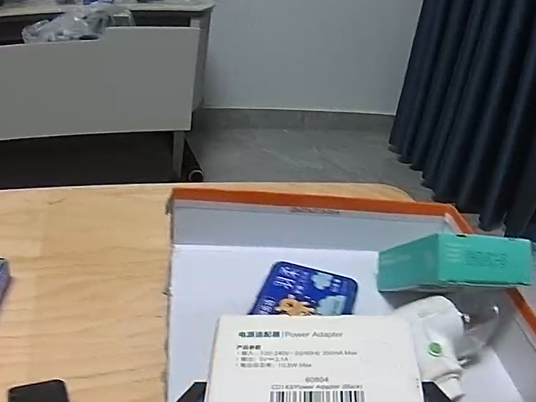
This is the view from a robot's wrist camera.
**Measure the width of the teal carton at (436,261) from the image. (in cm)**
3.1 centimeters

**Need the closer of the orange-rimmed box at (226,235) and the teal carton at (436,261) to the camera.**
the teal carton

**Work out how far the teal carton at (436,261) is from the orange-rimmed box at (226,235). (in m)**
0.175 meters

